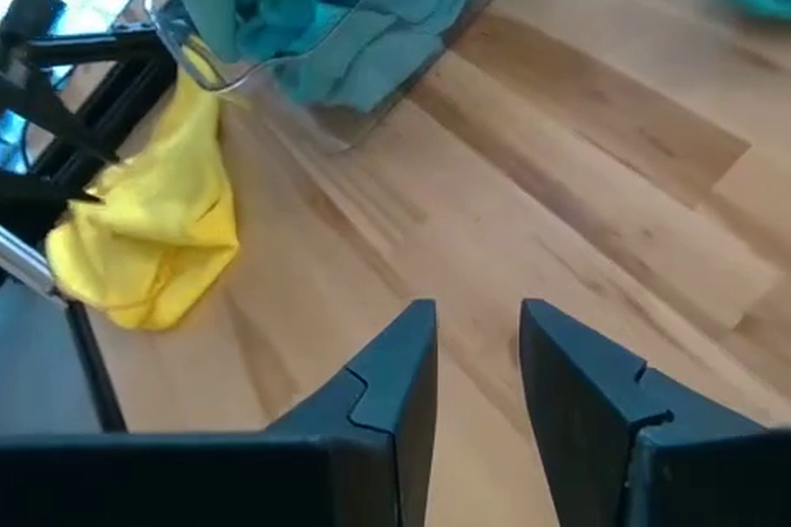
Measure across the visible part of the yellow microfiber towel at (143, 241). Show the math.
Real size: about 17.0 cm
Edge pixels: (91, 304), (220, 150)
Apparent size = sqrt((220 - 91)^2 + (304 - 150)^2) = 201 px
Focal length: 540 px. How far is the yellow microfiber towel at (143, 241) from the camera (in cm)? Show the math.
Distance from the camera = focal length * real size / apparent size = 540 * 17.0 / 201 = 45.7 cm
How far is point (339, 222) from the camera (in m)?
0.370
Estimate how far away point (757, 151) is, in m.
0.264
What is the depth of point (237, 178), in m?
0.435
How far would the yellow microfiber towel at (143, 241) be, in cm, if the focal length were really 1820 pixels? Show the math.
Distance from the camera = focal length * real size / apparent size = 1820 * 17.0 / 201 = 153.9 cm
